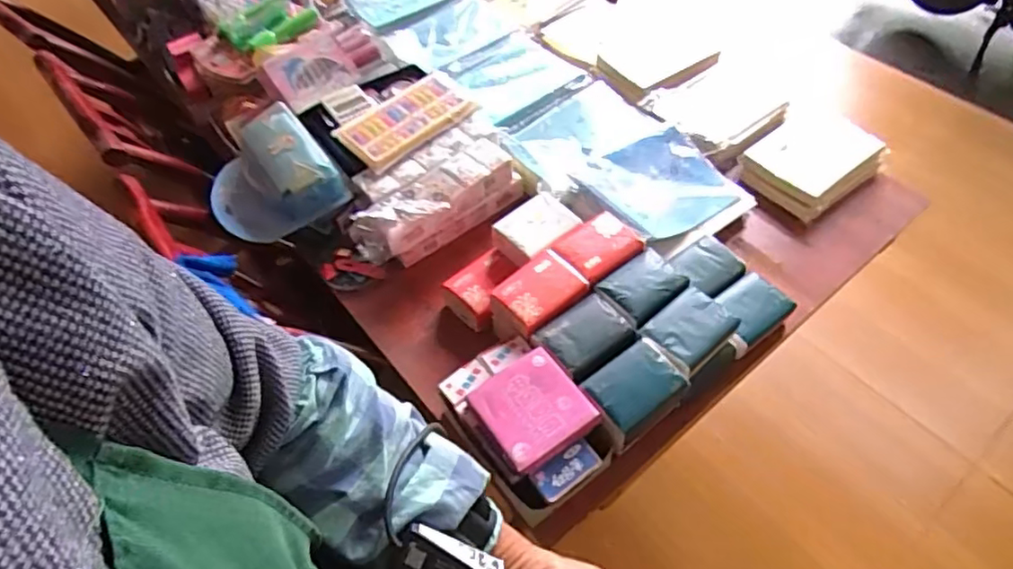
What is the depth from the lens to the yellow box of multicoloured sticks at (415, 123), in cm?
109.5
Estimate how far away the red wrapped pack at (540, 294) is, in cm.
91.3
